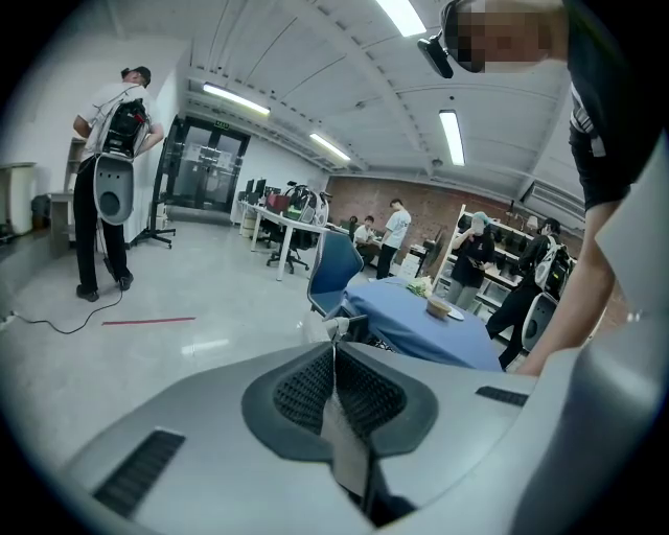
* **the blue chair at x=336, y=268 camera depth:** 3.3 ft
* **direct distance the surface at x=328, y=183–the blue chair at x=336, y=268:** 17.9 ft
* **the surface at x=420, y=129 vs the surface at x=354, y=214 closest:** the surface at x=420, y=129
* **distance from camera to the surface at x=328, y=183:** 18.1 ft
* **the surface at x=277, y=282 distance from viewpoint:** 6.2 ft
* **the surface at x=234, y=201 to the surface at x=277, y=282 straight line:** 11.9 ft
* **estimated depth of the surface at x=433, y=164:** 7.6 ft
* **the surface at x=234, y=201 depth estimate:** 12.9 ft
